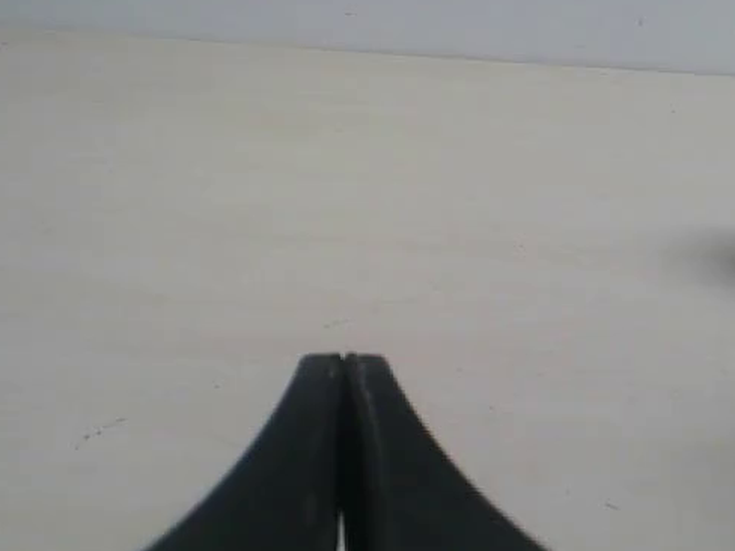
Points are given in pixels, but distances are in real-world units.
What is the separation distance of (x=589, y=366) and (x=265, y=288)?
0.561ft

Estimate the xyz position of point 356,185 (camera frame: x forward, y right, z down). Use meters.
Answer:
(0.488, -0.007, -0.059)

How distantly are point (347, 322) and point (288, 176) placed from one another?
14.4cm

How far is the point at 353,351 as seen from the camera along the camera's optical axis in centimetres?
37.2

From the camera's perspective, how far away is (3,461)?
31.2cm

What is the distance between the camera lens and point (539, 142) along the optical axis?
0.55 metres

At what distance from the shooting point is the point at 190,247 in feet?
1.40

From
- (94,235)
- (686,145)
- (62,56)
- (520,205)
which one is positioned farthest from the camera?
(62,56)

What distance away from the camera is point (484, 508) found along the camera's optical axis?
7.8 cm

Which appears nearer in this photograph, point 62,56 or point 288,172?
point 288,172

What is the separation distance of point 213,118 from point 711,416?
0.38 metres

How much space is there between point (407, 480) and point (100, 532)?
24.7 cm

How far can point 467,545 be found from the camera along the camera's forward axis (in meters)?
0.07

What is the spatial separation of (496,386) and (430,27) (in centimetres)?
39.2

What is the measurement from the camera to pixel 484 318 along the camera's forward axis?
396mm

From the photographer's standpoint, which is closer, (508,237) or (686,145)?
(508,237)

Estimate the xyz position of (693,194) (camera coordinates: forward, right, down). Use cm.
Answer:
(50.2, 21.7, -5.4)

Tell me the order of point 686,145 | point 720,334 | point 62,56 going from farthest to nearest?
1. point 62,56
2. point 686,145
3. point 720,334

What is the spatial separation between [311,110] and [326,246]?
0.17 metres

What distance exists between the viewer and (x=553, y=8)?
628 millimetres

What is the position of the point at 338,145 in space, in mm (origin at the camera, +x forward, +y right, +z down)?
(528, -21, -94)

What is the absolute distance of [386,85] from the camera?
609 millimetres

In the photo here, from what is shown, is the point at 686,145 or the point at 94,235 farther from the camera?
the point at 686,145
